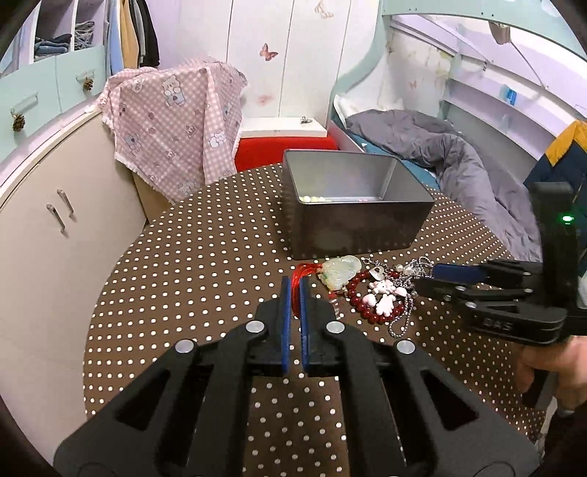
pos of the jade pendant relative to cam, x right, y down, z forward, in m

0.040, 0.039, 0.200

